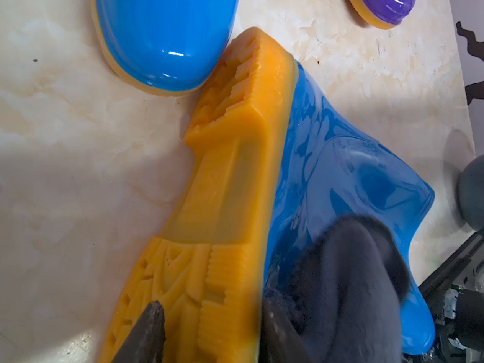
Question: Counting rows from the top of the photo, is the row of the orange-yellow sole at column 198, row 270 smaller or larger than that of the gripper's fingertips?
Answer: smaller

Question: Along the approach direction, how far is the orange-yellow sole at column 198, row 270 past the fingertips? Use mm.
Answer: approx. 7 millimeters

